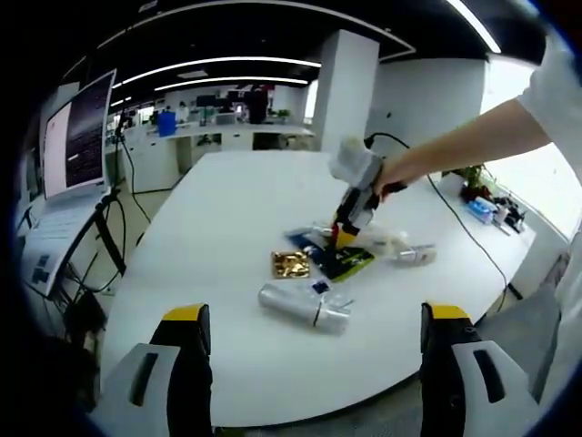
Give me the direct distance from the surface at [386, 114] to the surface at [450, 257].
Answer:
330.7cm
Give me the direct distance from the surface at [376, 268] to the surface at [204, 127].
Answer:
319.2cm
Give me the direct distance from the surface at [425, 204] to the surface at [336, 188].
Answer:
36.8cm
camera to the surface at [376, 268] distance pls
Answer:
34.1cm
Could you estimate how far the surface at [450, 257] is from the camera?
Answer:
39.0cm
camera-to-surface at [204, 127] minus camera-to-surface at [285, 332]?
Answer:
221.4cm
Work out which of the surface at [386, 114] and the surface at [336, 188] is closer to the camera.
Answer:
The surface at [336, 188]
